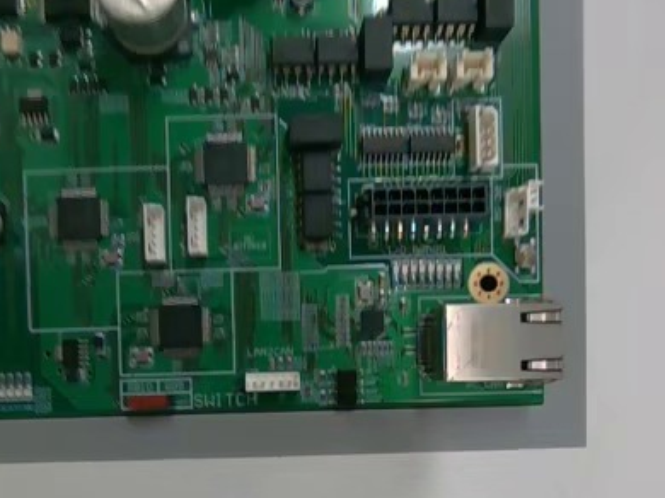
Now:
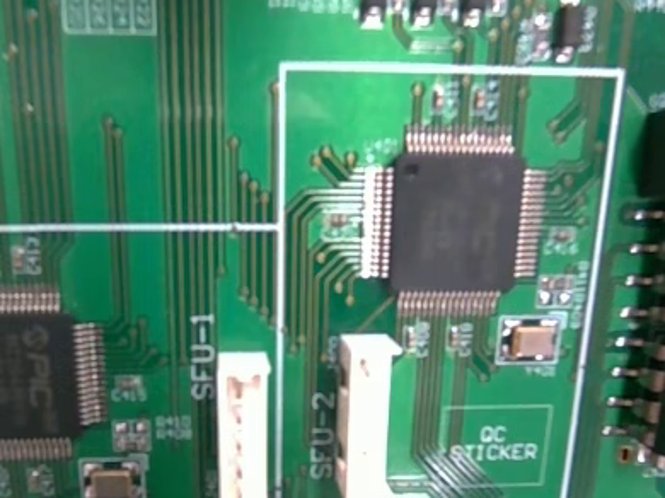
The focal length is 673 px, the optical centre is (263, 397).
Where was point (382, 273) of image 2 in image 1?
[202, 181]
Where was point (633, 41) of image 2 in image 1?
[278, 106]
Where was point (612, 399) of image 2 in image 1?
[292, 226]
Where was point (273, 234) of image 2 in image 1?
[165, 169]
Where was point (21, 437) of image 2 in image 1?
[80, 239]
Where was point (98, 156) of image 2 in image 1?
[109, 147]
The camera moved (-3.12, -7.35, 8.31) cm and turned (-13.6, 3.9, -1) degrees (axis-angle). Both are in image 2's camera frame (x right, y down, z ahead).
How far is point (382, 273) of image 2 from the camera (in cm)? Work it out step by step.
Match in image 1: (202, 181)
Lens distortion: small
Corrected for the turn = (202, 181) rotated by (13.6, -3.9, 1) degrees = (151, -18)
Shift in y = -18 - 273 = -291 px
Pixels from centre = -18 - 397 = -415 px
Depth = (focal length * move down - pixels from centre * move ahead) / shift = (673 * (-7.35) - (-415) * 8.31) / (-291) = (-4946.55 - (-3448.65)) / (-291) = -1497.9 / (-291) = 5.1 cm
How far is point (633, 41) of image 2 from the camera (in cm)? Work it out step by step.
Match in image 1: (278, 106)
Lens distortion: small
Corrected for the turn = (278, 106) rotated by (13.6, -3.9, 1) degrees = (238, -110)
Shift in x = 238 - 633 = -395 px
Pixels from centre = 238 - 263 = -25 px
Depth = (focal length * move right - pixels from centre * move ahead) / shift = (673 * (-3.12) - (-25) * 8.31) / (-395) = (-2099.76 - (-207.75)) / (-395) = -1892.01 / (-395) = 4.8 cm
